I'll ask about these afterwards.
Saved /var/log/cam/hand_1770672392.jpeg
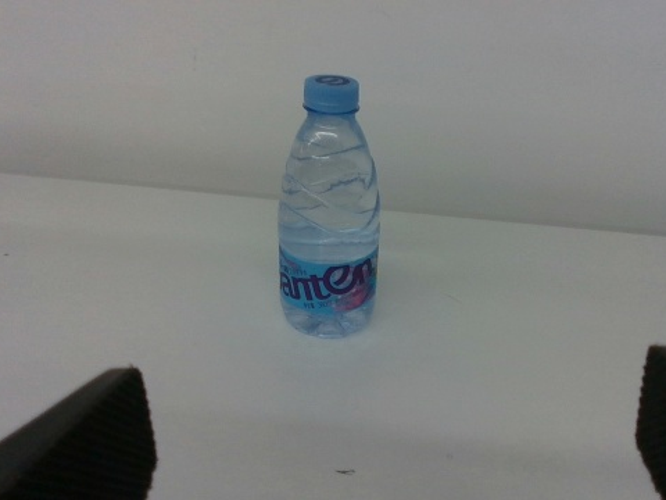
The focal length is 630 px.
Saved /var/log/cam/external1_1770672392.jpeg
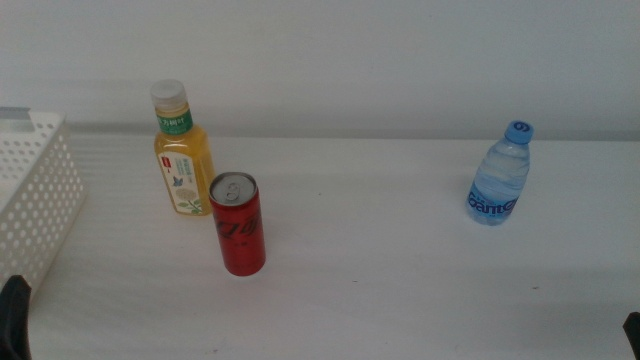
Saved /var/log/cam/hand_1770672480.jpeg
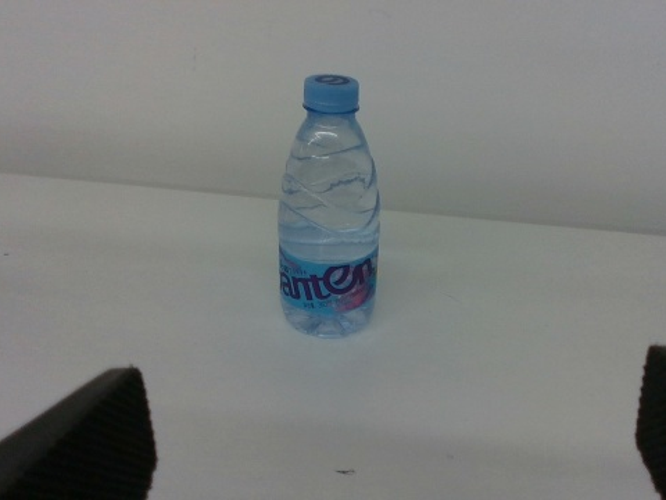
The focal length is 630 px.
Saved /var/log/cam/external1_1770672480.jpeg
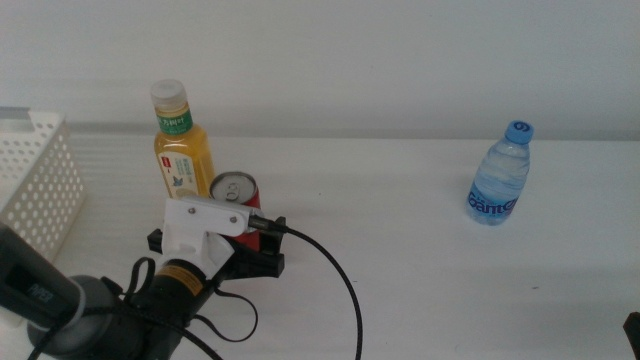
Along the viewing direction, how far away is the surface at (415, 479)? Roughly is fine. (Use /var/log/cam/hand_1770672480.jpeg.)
The depth is 314 mm.
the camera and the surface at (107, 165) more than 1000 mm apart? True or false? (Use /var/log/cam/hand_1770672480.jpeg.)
false
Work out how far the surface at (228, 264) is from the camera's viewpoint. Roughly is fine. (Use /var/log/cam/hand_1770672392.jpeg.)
The camera is 490 mm from the surface at (228, 264).
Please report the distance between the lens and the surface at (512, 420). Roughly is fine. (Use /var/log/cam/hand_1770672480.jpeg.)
Roughly 353 mm from the viewpoint.
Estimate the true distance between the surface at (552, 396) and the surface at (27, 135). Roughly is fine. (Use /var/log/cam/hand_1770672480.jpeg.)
~556 mm
